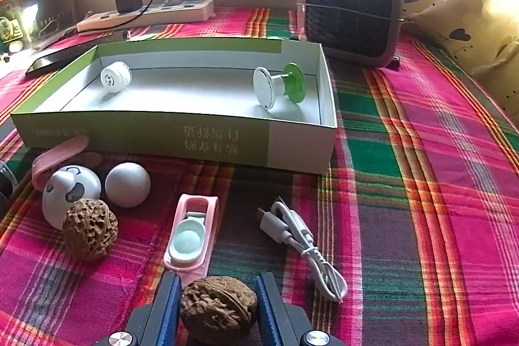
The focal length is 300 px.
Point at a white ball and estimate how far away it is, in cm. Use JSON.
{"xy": [127, 184], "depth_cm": 16.0}
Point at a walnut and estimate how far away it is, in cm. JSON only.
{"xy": [218, 313], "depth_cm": 10.2}
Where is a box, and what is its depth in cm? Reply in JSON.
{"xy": [188, 102], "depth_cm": 24.5}
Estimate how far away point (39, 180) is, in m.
0.176
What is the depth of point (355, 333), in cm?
11.5
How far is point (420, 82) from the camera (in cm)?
27.3
